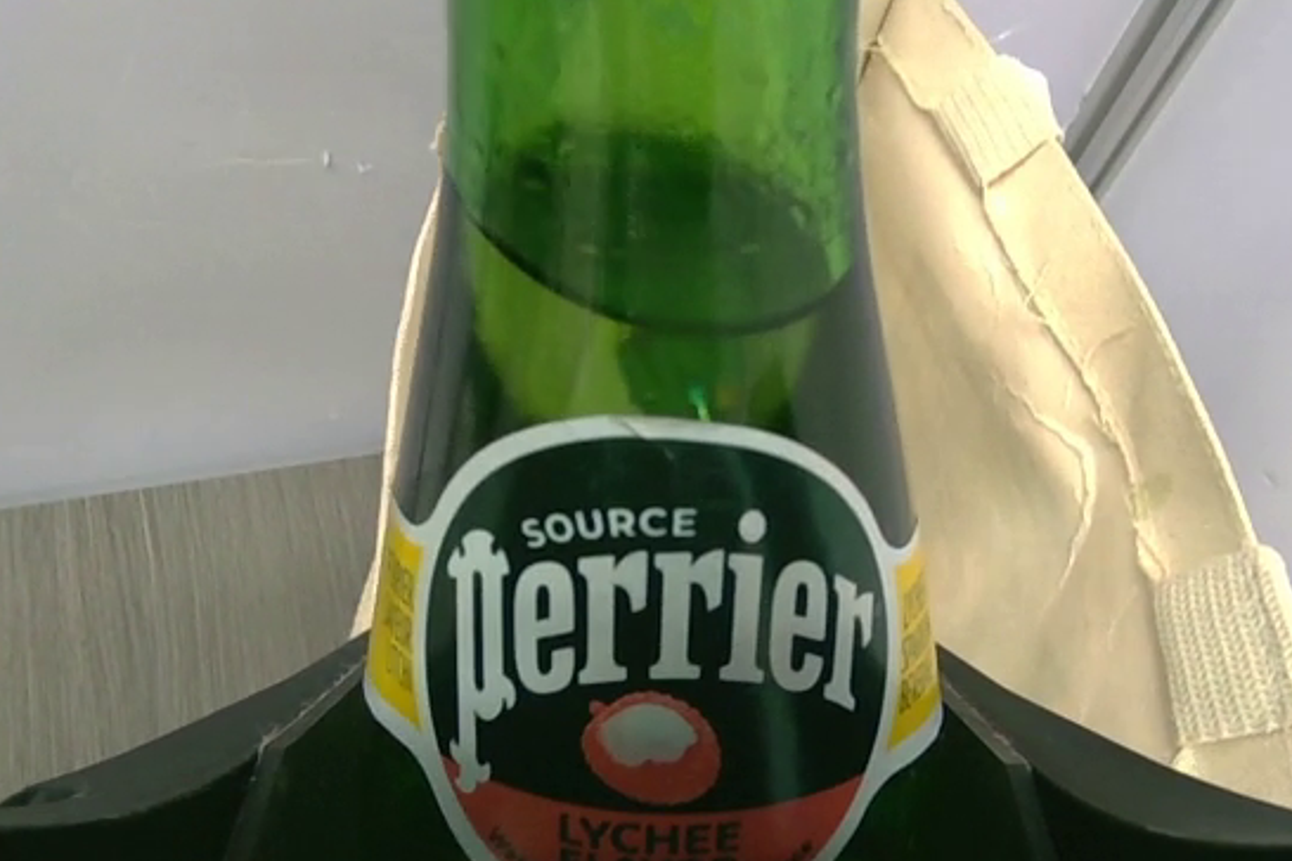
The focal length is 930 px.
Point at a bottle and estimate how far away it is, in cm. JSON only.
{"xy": [651, 680], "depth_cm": 7.7}
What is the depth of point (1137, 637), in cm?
20.5
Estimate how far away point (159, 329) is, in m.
0.435
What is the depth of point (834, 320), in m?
0.081
